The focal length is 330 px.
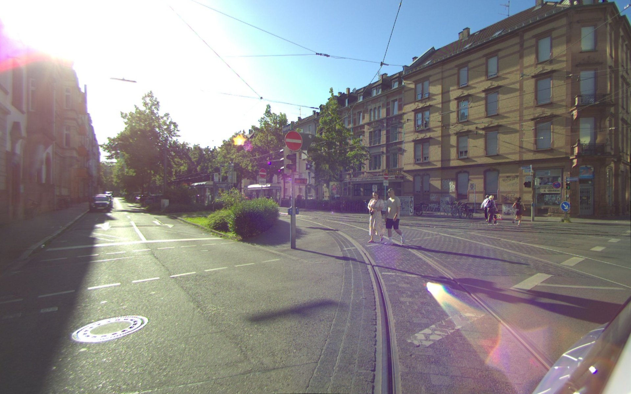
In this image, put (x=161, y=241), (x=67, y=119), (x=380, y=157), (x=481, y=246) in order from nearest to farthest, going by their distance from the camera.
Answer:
(x=481, y=246) < (x=161, y=241) < (x=67, y=119) < (x=380, y=157)

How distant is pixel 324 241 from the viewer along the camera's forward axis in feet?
32.5

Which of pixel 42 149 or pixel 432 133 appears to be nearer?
pixel 42 149

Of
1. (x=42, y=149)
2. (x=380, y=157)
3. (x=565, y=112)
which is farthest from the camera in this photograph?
(x=380, y=157)

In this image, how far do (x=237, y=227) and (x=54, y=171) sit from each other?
25.0 m

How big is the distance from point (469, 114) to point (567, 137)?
30.8ft

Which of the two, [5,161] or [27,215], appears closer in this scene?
[5,161]

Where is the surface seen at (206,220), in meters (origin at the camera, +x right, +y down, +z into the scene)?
(-5.64, 1.41, 17.55)

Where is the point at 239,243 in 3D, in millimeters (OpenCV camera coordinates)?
(-2152, 1443, 9774)

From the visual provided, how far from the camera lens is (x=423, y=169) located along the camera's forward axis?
39.4 metres

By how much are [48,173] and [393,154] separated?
3722 cm

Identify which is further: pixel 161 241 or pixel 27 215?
pixel 27 215

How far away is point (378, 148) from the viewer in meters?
45.8

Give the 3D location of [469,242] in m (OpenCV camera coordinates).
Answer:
(4.81, 1.45, 9.92)

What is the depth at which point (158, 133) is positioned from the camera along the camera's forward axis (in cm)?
4862

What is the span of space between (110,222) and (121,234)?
20.2ft

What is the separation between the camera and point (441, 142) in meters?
37.2

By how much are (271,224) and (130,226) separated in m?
6.50

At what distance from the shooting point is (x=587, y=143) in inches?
1040

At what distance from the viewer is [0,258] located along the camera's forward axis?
7.48 m

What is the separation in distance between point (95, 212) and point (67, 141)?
50.6 ft

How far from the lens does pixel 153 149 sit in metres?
47.3

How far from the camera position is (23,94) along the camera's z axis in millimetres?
19093
